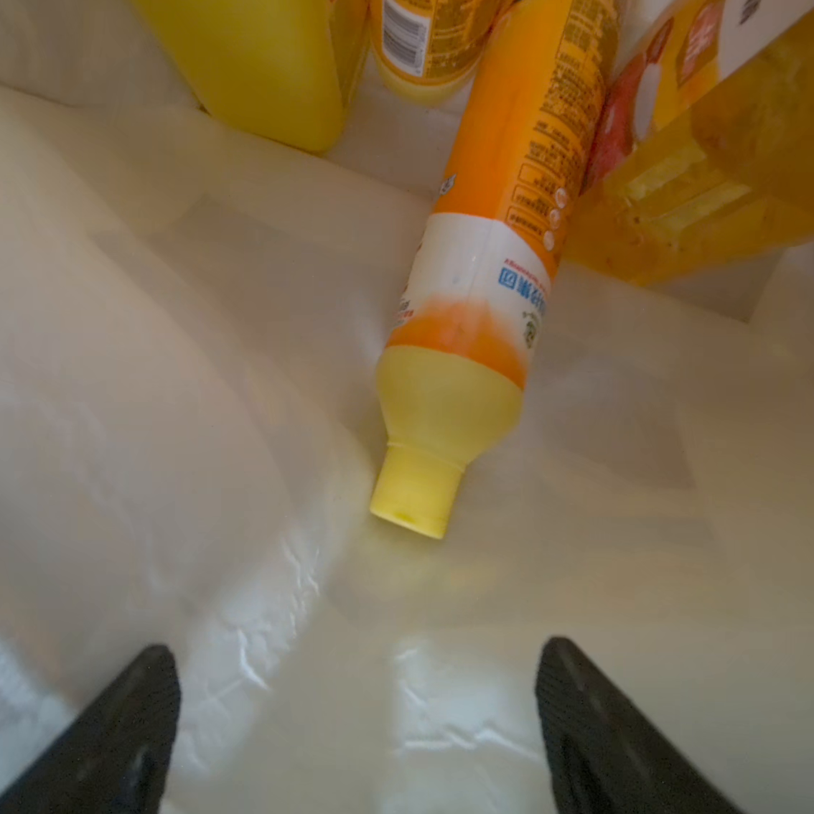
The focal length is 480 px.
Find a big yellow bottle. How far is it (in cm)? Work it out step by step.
Position in the image: (456, 355)
Edge pixels: (427, 224), (558, 259)
Size in the image = sqrt((558 - 427)^2 + (259 - 224)^2) = 136 px
Real size ≈ 4.8 cm
Distance = focal length * real size / size in the image = 480 * 4.8 / 136 = 16.9 cm
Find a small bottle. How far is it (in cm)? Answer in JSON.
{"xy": [433, 6], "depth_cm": 17.1}
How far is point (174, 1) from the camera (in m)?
0.157
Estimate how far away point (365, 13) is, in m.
0.202
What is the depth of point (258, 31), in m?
0.165
